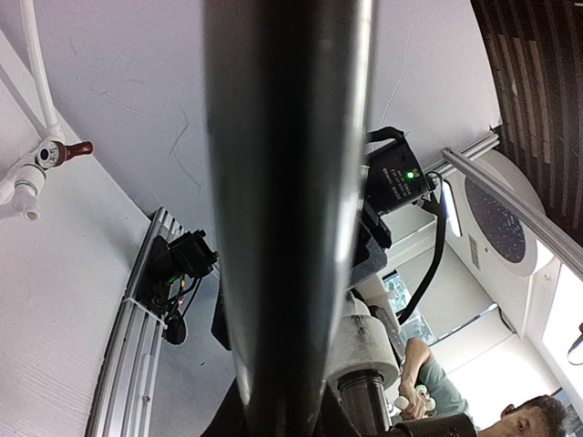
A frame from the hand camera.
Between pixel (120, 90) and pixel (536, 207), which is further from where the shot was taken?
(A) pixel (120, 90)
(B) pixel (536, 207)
B

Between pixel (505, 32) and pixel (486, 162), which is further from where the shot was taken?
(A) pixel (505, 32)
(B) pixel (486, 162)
B

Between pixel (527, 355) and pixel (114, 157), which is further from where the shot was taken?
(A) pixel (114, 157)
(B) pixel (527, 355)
B

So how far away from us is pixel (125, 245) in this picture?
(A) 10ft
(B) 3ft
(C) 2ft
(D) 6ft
C

